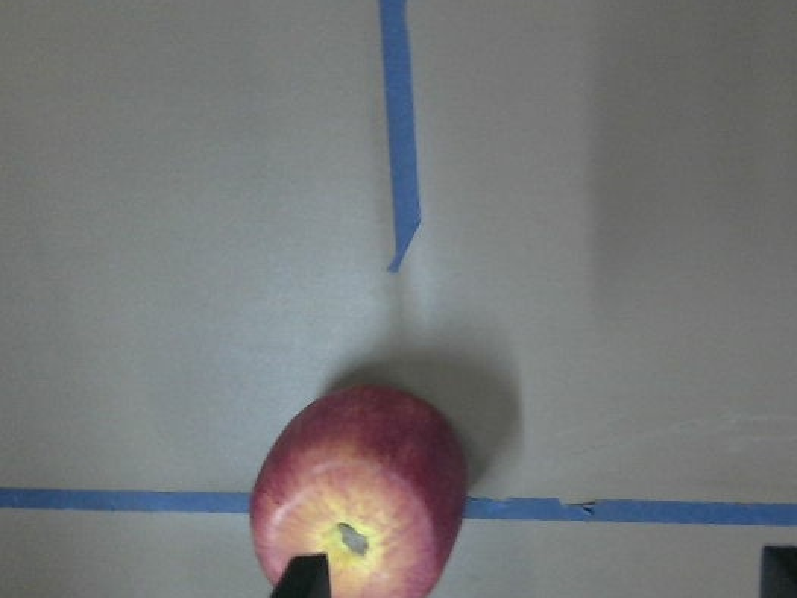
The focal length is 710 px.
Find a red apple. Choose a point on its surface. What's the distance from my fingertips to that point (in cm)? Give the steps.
Where the fingertips would meet: at (540, 565), depth ≈ 16.0 cm
Red apple: at (362, 477), depth ≈ 22.6 cm
Forward = object depth − fingertip depth = 22.6 − 16.0 = 6.6 cm
Right of the fingertips ≈ -5.2 cm
Down from the fingertips ≈ -0.4 cm
Straight-line distance = √(forward² + right² + down²) = √(6.6² + (-5.2)² + (-0.4)²) = 8.4 cm
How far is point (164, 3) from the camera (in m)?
0.248
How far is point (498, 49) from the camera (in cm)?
24.0
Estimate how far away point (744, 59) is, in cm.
23.3
